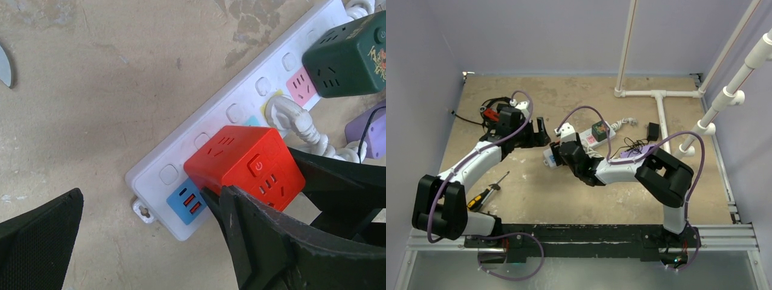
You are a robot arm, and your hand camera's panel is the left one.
<question>How far is the long white pastel-outlet power strip located at column 248, row 100 from the end effector fingertips? Roughly is fine. Reply in plain English.</question>
<answer>The separation between the fingertips and the long white pastel-outlet power strip located at column 248, row 100 measures 14 centimetres.</answer>
